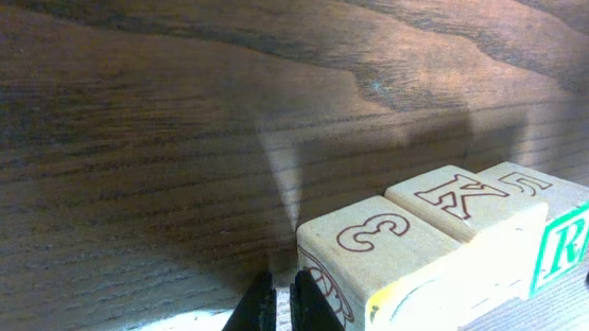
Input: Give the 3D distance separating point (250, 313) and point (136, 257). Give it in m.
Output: 0.029 m
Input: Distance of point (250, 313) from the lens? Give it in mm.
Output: 69 mm
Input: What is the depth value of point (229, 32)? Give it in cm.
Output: 6.9 cm
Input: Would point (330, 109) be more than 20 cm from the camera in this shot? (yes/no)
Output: No
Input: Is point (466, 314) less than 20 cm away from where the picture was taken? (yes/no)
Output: Yes
